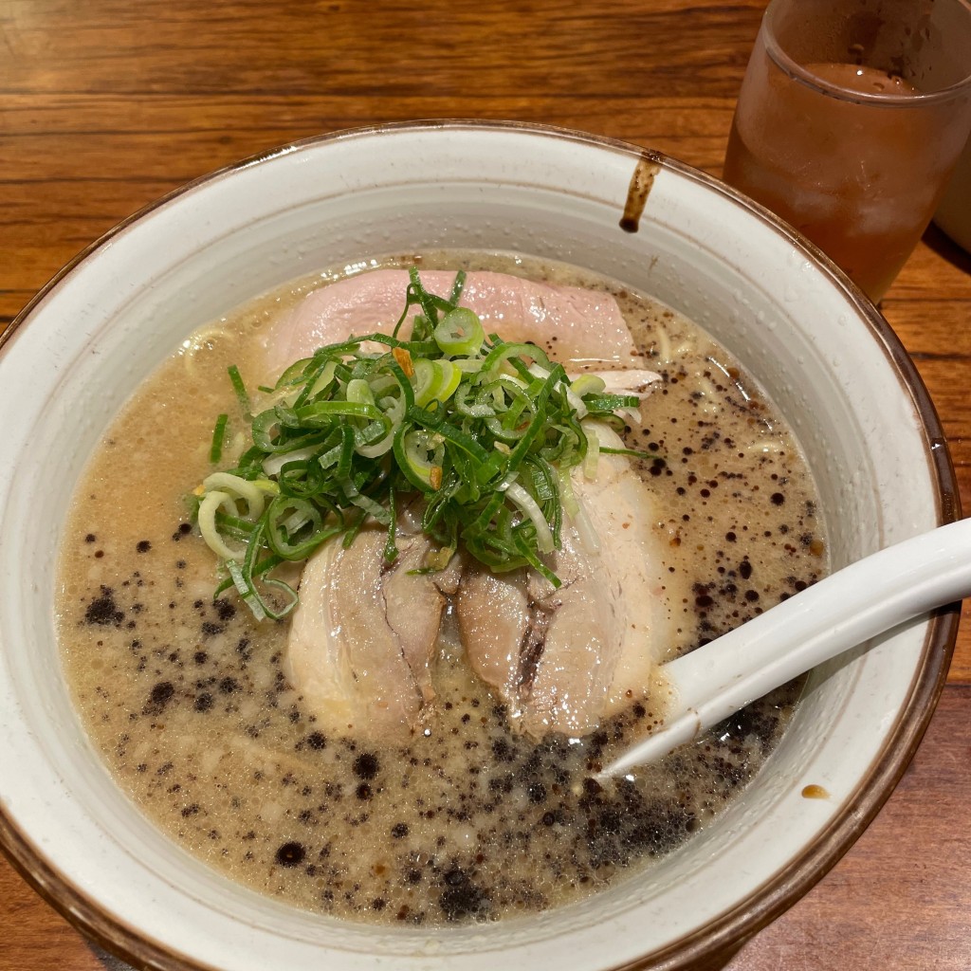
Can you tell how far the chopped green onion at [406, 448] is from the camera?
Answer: 23.5 centimeters
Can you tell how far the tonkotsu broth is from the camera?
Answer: 23.1 centimeters
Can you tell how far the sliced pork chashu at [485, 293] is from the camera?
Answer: 28.1 centimeters
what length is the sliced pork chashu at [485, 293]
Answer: 8.2 centimeters
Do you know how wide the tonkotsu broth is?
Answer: 15.3 centimeters
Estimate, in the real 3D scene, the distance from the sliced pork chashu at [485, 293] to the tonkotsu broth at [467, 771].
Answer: 11.5 centimeters
